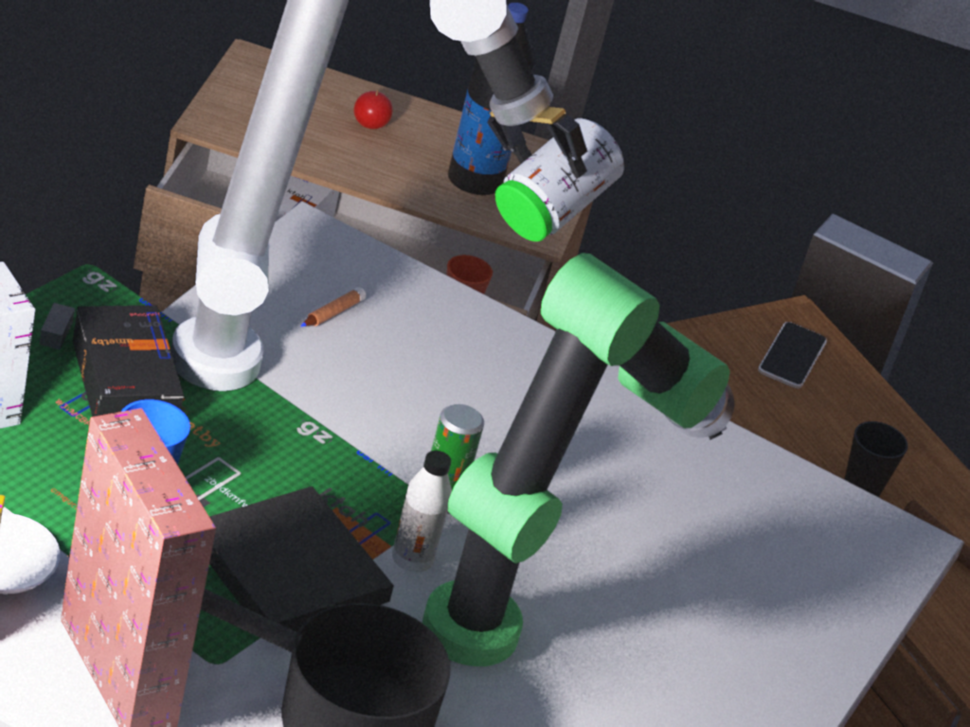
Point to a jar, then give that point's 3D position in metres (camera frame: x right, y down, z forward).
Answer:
(555, 185), at (0.082, -0.207, 3.091)

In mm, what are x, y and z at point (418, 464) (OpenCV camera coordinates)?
(-81, 122, 3229)

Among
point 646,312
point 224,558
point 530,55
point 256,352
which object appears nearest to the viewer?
point 646,312

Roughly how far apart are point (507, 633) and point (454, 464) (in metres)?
0.236

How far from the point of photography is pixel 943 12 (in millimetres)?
6088

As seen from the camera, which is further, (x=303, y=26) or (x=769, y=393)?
(x=769, y=393)

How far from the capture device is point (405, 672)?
9.588 ft

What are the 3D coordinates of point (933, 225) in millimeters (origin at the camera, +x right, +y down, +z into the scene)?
(930, -286, 5519)

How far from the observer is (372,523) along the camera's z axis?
3.129 meters

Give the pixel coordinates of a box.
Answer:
(294,558)

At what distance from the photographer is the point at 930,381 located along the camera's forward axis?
509.4cm

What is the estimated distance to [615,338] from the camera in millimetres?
2758

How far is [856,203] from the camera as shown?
5.525 metres

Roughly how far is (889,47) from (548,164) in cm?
311.1

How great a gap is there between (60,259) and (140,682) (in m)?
2.201

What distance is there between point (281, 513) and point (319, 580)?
113 millimetres

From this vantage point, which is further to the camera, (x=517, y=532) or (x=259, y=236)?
(x=259, y=236)

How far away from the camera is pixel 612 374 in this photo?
3446 mm

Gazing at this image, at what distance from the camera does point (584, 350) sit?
278.9 centimetres
